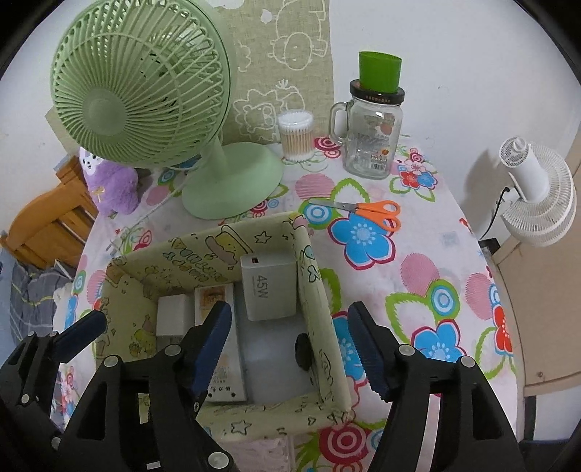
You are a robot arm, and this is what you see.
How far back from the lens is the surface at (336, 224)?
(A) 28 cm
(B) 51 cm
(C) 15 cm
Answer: A
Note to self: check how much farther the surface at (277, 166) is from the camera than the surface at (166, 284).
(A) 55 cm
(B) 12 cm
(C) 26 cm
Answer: B
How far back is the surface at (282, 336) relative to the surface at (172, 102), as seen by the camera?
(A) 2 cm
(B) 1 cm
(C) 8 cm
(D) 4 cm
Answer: C
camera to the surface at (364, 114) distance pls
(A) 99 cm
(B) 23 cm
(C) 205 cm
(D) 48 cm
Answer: B
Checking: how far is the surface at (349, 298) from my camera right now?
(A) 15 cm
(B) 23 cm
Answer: B
